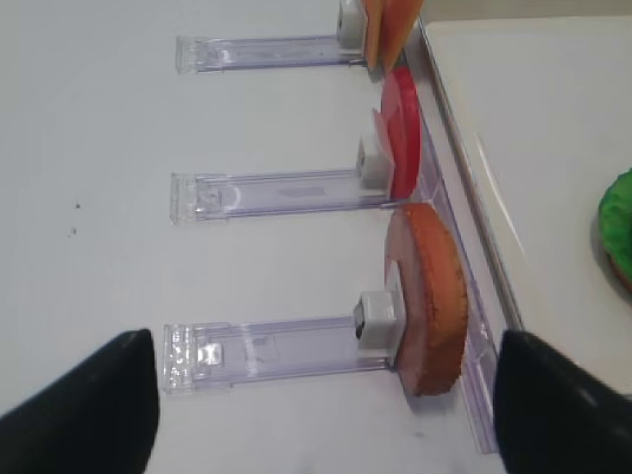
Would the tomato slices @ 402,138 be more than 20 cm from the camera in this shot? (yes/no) yes
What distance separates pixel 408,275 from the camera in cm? about 27.8 cm
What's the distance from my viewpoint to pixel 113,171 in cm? about 40.3 cm
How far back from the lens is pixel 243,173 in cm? about 40.5 cm
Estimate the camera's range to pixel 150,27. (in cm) about 49.4 cm
